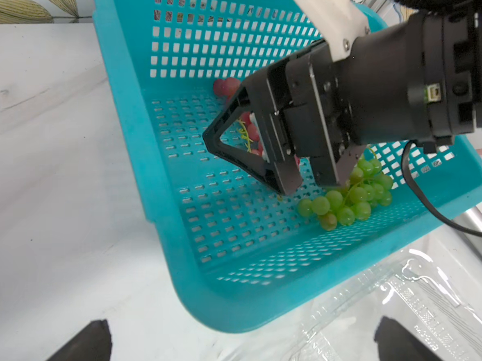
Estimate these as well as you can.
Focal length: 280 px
Query: Along the hand's up/down axis, how far is the teal basket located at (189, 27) from the gripper's pointing line?
[1] down: 0.092 m [2] up: 0.092 m
Result: 2
Query: What is the depth gap between the gripper fingertips and the teal basket, along the approach direction only?
[1] 0.237 m [2] 0.093 m [3] 0.149 m
Result: 1
Query: With respect to the gripper, is the teal basket located on the left or on the right?
[1] right [2] left
Result: 2
